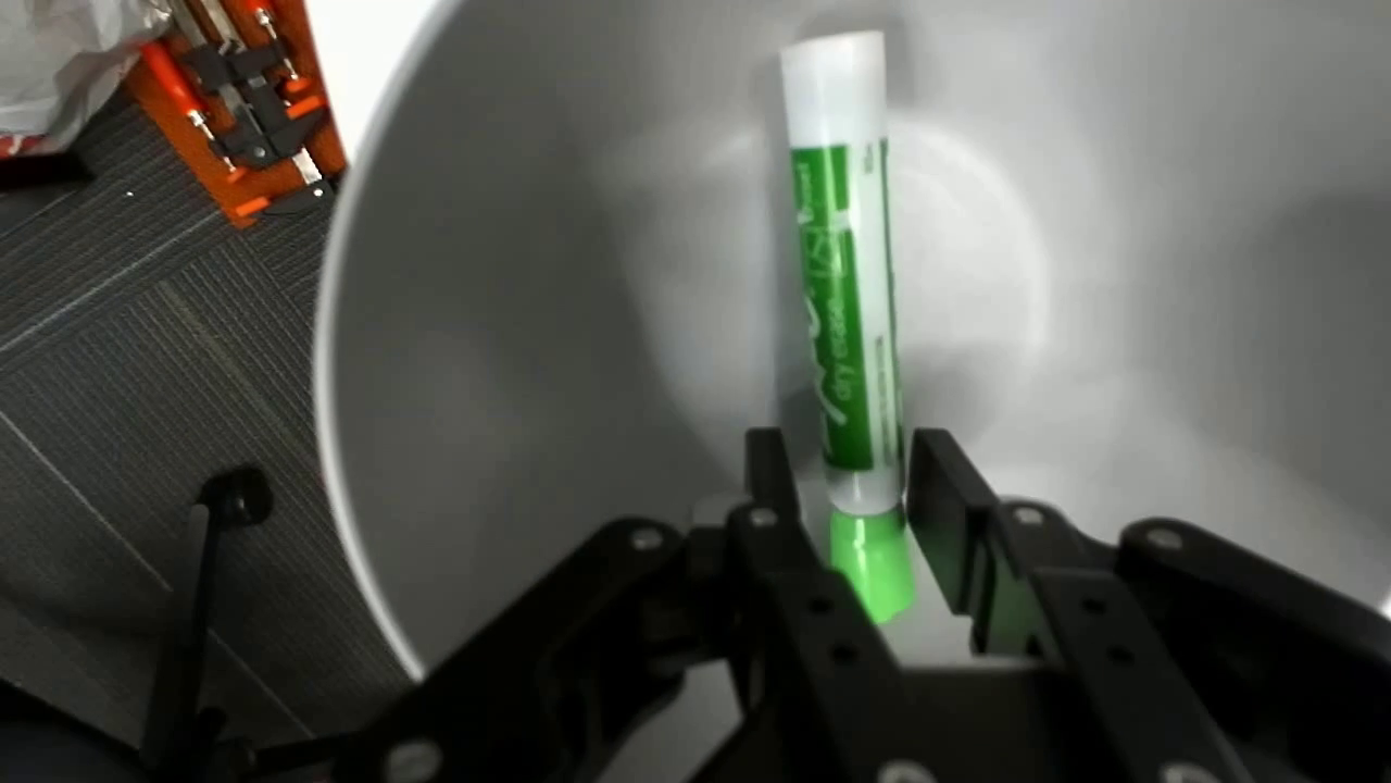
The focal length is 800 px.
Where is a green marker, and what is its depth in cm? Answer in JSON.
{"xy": [850, 326], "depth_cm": 15.1}
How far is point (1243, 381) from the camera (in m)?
0.15
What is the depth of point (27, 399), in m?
0.91
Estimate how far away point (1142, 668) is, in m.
0.09
